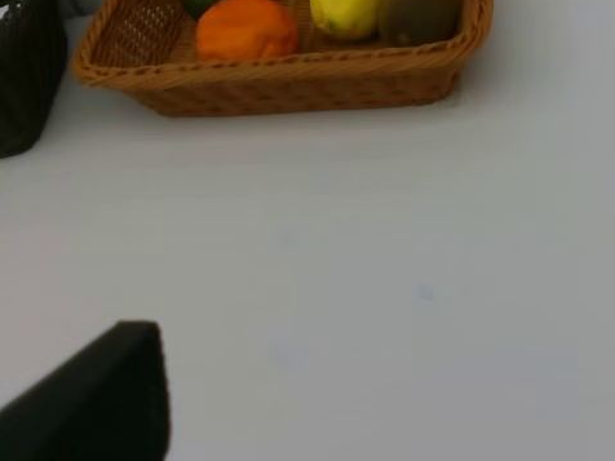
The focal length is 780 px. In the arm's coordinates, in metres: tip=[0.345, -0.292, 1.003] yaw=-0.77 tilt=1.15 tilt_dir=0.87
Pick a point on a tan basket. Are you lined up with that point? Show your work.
Tan basket: pixel (296, 80)
Spot straight below the gripper: below the image
Offset right in the image ≈ -0.096 m
Offset up in the image ≈ 0.313 m
Image right, in the arm's axes = (cos(yaw), sin(yaw)) = (cos(-0.77), sin(-0.77)) = (0.718, -0.696)
Image up, in the arm's axes = (-sin(yaw), cos(yaw)) = (0.696, 0.718)
Move = offset right · image right + offset up · image up = -0.096 · (0.718, -0.696) + 0.313 · (0.696, 0.718) = (0.149, 0.292) m
New position = tip + move = (0.345, -0.292) + (0.149, 0.292) = (0.494, 0.000) m
Length of the move = √(0.149² + 0.292²) = 0.328 m
Lined up (within 0.02 m)? 0.328 ≥ 0.02, so no
